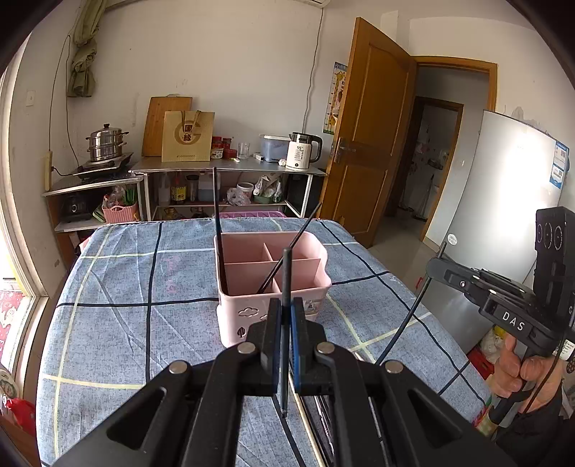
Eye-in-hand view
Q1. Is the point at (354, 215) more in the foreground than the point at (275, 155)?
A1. no

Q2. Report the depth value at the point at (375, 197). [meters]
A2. The point at (375, 197) sits 1.77 m from the camera.

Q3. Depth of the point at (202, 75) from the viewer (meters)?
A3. Judging by eye, the point at (202, 75) is 1.10 m from the camera.

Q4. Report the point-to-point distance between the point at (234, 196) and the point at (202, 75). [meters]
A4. Between the point at (234, 196) and the point at (202, 75), the distance is 0.96 m.

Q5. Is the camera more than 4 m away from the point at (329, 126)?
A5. no

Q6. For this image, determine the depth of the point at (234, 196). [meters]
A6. Measured from the camera, the point at (234, 196) is 1.55 m away.

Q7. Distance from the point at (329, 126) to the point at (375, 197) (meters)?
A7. The distance of the point at (375, 197) from the point at (329, 126) is about 0.74 m.

